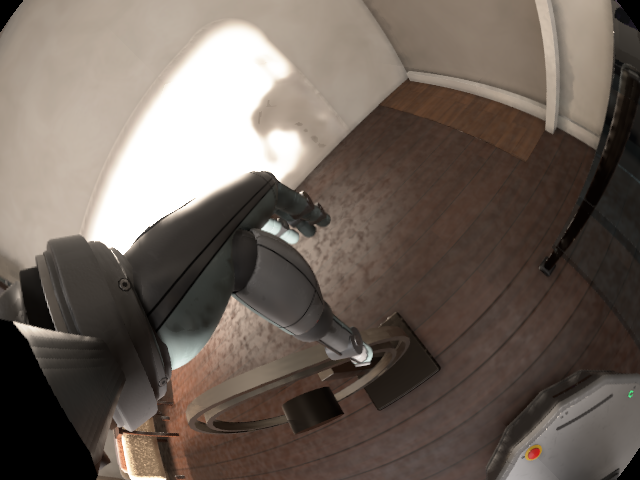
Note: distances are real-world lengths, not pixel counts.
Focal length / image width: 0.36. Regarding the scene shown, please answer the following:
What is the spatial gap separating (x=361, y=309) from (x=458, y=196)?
66.6 cm

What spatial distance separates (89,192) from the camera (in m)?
0.924

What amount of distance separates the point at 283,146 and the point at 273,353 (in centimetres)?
127.7

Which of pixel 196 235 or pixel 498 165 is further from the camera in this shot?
pixel 498 165

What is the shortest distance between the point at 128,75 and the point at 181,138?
0.539 metres

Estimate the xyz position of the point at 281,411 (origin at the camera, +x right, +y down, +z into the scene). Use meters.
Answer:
(-0.201, 0.895, 0.956)

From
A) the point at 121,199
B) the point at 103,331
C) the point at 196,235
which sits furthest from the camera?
the point at 121,199

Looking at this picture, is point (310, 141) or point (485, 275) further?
point (310, 141)

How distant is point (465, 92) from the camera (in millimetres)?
1037

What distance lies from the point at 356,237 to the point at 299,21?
1.338 m

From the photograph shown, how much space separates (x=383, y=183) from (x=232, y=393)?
1.171m

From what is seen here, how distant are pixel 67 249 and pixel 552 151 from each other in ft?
4.415

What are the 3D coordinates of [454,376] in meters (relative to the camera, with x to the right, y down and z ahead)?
(0.476, 0.483, 0.616)

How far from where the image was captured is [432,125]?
1.118 meters

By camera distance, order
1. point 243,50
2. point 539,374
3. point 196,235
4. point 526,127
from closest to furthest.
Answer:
1. point 196,235
2. point 539,374
3. point 526,127
4. point 243,50

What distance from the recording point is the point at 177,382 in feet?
5.572

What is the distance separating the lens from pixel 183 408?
58.39 inches

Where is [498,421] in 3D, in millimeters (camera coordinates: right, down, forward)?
(605, 615, 431)

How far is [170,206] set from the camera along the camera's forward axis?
1295 mm

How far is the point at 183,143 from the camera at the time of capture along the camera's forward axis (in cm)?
111.3

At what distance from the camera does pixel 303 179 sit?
1.642m

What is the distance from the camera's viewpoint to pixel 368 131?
4.713 ft

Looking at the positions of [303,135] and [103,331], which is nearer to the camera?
[103,331]
